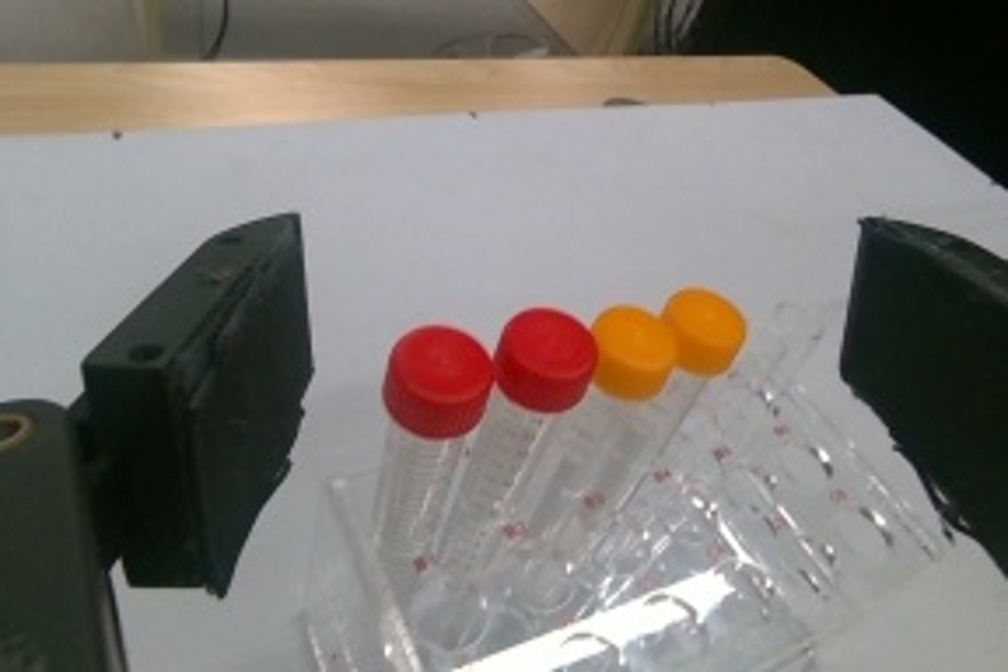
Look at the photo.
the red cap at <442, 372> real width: 2.0 cm
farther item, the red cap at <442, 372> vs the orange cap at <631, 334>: the orange cap
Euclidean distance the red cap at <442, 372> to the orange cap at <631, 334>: 5.1 cm
